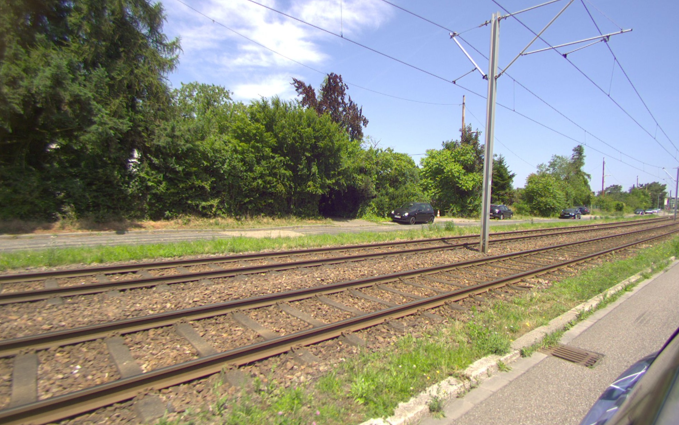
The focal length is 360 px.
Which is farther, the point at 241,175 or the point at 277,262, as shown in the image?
the point at 241,175

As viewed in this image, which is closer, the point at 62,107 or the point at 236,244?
the point at 236,244

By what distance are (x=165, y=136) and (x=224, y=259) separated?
8536 millimetres

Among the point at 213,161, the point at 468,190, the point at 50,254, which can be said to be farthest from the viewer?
the point at 468,190

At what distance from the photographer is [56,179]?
13.5m

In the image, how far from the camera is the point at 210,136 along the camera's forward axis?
790 inches

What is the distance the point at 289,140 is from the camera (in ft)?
64.1

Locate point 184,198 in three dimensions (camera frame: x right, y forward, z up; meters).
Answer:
(-7.16, 16.45, 0.61)

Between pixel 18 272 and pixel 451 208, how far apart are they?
31.1m

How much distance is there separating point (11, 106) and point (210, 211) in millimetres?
8297

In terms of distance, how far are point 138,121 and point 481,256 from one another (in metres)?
14.4

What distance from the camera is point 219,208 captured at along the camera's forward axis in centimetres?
1811

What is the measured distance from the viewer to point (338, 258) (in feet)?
28.9

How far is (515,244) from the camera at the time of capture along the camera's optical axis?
1348cm

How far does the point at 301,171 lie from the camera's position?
19880mm

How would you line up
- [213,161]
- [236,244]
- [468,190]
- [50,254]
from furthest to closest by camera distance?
[468,190]
[213,161]
[236,244]
[50,254]

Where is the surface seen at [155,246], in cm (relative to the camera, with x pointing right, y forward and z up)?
(-465, 898, -82)

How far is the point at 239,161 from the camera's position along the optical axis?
17.8m

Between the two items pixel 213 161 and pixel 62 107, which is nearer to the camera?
pixel 62 107

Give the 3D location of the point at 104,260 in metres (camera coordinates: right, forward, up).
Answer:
(-5.05, 7.62, -0.98)

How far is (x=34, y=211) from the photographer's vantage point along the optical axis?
13185 millimetres

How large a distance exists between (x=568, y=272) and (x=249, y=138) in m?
15.8

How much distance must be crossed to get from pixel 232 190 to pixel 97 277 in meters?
11.6
